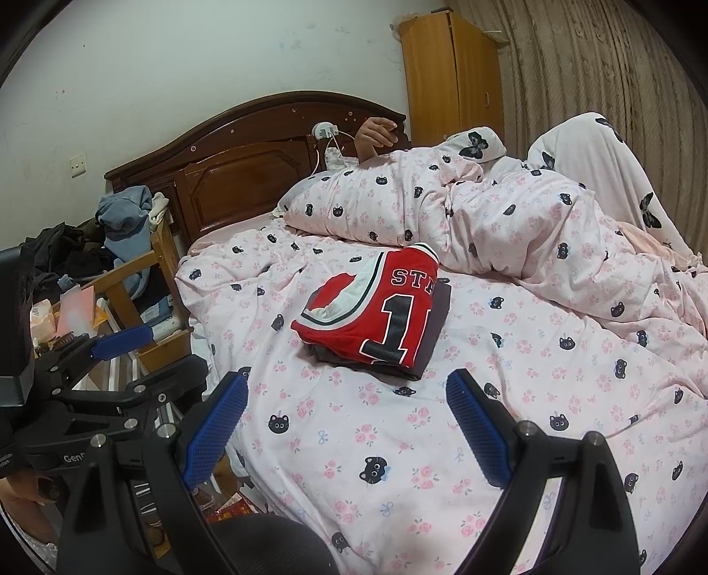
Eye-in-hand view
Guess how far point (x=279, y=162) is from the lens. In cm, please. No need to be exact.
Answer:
117 cm
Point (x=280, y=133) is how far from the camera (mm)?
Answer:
1140 mm
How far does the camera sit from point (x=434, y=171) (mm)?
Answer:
632 mm
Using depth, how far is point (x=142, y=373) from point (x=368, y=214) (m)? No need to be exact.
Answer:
0.74 m
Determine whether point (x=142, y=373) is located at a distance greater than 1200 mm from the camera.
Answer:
Nope
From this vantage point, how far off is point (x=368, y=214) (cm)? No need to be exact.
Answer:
68 cm
